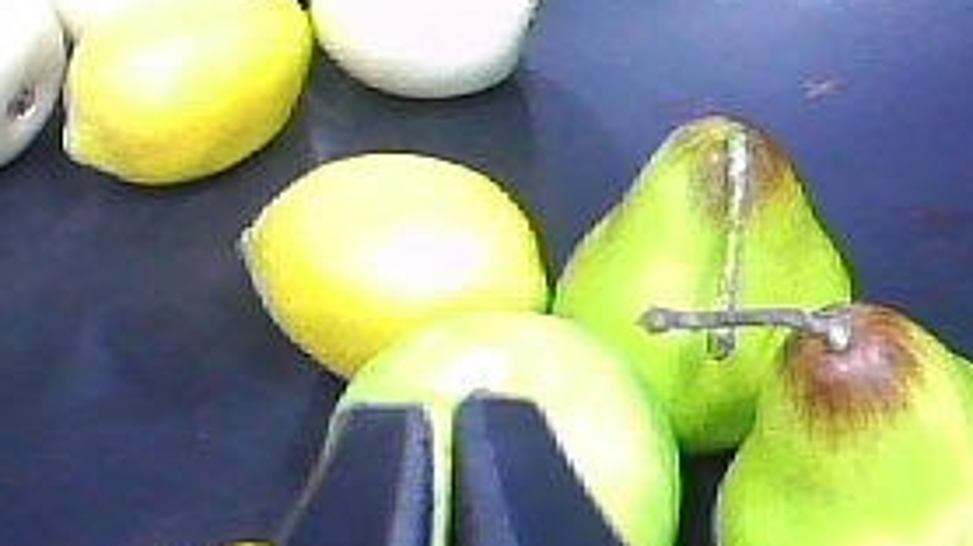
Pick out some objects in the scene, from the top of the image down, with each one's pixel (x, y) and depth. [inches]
green pear: [719, 215]; 16.3 in
yellow lemon: [358, 253]; 18.1 in

